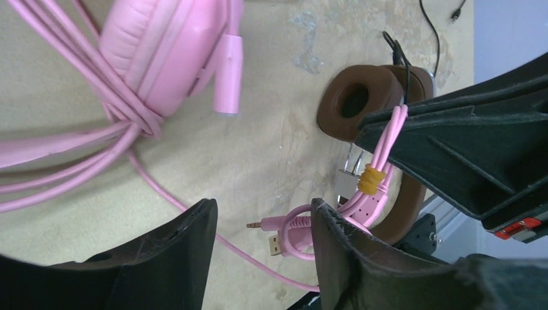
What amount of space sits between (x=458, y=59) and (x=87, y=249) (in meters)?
0.52

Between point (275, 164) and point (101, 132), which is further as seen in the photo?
point (275, 164)

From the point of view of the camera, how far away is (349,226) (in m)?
0.10

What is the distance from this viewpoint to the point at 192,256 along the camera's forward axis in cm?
10.3

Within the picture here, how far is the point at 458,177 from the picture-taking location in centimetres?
15.2

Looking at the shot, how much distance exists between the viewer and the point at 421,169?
0.511ft

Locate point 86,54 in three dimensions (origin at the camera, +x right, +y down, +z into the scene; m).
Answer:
(-0.075, -0.040, 0.107)

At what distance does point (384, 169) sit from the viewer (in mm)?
141

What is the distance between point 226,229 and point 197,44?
6.93 inches

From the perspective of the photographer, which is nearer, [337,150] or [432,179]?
[432,179]

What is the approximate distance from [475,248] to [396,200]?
351mm

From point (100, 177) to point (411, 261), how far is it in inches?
7.73

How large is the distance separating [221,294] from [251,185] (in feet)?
0.34

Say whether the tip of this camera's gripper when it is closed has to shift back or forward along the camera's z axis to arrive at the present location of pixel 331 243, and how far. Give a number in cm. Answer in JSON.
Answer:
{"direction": "back", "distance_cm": 5.6}

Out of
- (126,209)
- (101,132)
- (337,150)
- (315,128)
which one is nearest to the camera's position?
(101,132)

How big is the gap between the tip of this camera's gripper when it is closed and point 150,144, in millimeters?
107

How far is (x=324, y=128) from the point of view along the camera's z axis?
27.4cm

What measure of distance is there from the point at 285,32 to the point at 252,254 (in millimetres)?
210

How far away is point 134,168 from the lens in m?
0.20

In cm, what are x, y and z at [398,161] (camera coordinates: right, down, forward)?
(6.8, 0.2, 15.6)

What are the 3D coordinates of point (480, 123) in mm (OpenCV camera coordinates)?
(93, -16, 127)

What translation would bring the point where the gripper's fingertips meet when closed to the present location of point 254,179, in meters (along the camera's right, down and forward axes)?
(-0.014, -0.005, 0.108)

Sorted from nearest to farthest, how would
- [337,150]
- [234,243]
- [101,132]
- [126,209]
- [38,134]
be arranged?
[101,132] < [38,134] < [126,209] < [234,243] < [337,150]

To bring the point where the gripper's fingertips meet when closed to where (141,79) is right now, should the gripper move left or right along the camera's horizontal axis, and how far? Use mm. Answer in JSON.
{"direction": "left", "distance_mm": 50}

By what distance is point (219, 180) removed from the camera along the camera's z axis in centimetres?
23.7

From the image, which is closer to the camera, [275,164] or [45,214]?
[45,214]

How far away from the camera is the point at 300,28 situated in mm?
259
